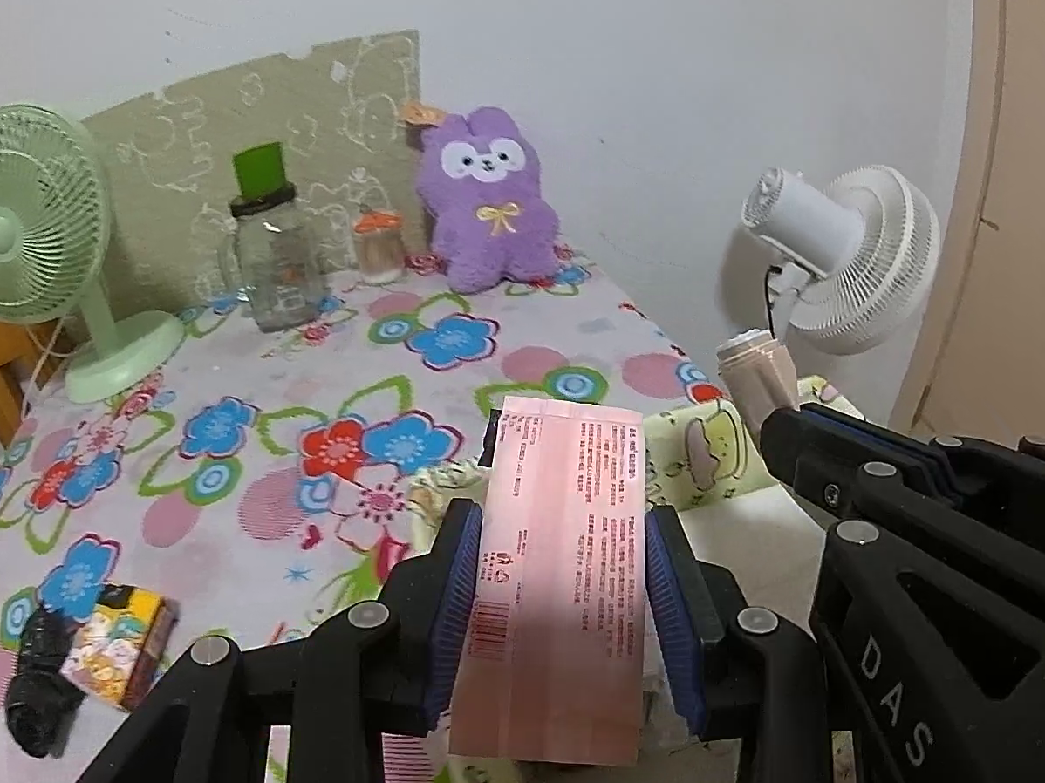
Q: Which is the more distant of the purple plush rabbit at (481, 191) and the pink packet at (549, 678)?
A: The purple plush rabbit
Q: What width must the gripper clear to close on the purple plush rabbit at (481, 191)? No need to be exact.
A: 12 cm
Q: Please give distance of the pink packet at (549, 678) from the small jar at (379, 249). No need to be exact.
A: 54 cm
